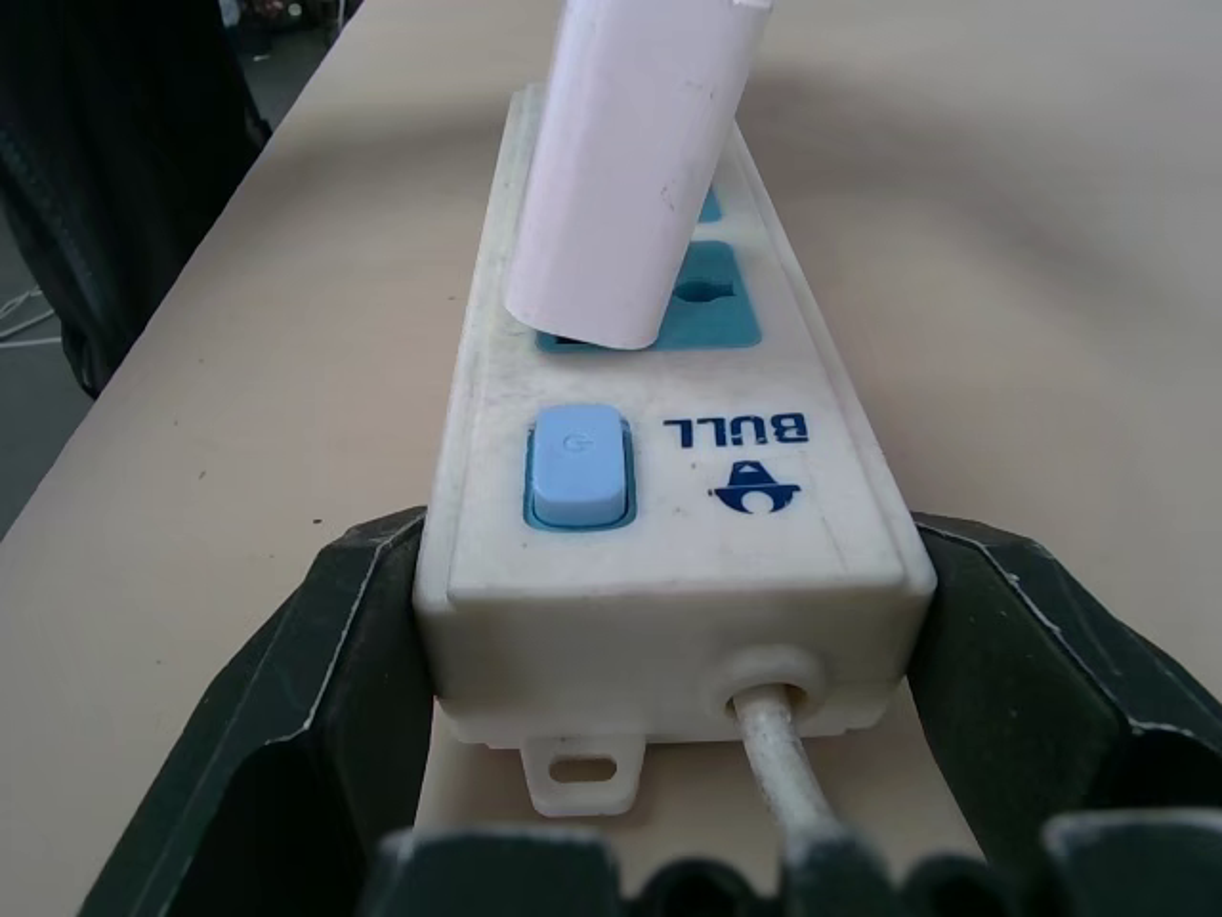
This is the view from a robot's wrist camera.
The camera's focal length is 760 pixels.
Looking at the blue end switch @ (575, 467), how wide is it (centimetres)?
1.2 centimetres
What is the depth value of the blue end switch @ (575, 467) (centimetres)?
8.6 centimetres
